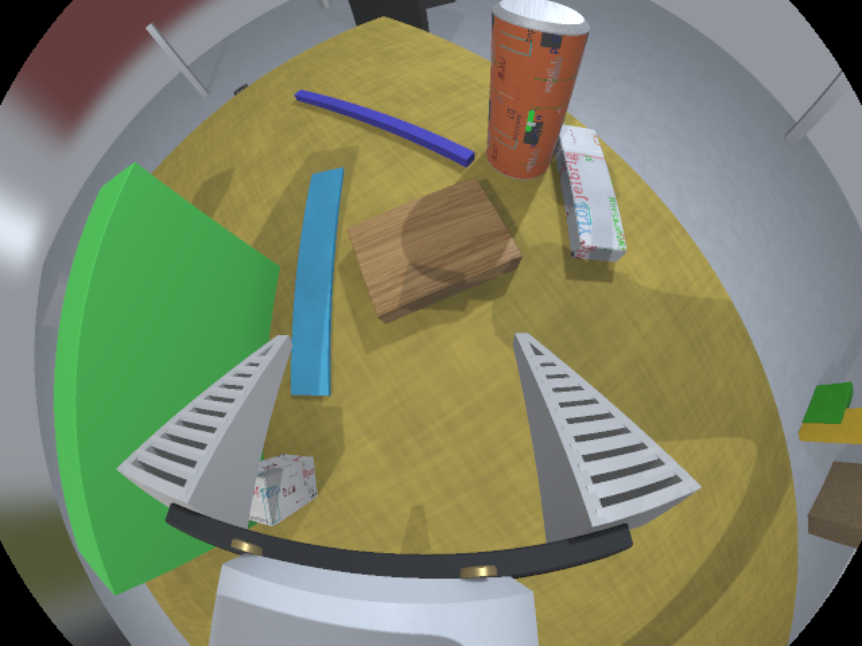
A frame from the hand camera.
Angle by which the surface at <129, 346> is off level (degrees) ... 90°
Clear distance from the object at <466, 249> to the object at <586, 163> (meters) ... 0.042 metres
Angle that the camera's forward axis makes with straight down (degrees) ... 13°
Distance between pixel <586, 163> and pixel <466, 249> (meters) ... 0.125 metres
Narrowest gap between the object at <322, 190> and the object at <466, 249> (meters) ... 0.018 metres
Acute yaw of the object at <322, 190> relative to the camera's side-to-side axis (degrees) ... 88°
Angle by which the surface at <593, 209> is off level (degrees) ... 0°
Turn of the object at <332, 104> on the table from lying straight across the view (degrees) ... 38°
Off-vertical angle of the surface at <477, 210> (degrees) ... 90°
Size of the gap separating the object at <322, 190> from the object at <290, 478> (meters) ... 0.045 metres
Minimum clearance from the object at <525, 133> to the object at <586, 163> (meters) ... 0.007 metres
